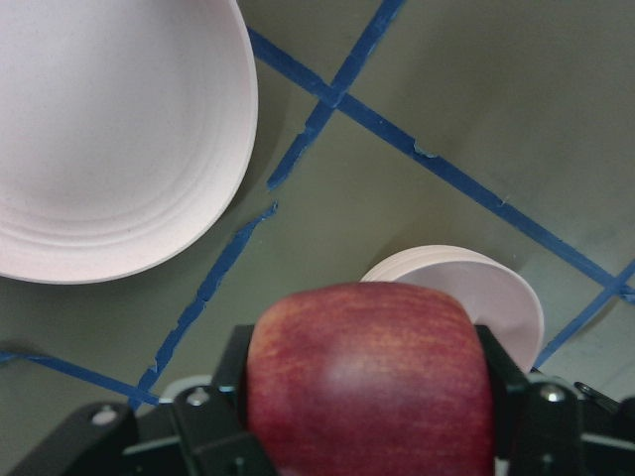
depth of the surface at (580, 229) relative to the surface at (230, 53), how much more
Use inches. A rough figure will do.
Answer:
4 in
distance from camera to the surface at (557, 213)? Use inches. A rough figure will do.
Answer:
12 in
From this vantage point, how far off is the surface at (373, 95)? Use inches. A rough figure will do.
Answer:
10 in
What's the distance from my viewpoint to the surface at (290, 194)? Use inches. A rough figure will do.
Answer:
11 in
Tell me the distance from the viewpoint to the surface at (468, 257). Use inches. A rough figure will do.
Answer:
10 in
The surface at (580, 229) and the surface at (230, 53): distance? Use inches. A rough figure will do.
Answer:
10 in
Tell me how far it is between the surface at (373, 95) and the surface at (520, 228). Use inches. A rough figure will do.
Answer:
5 in
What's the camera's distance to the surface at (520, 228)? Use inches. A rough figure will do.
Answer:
12 in
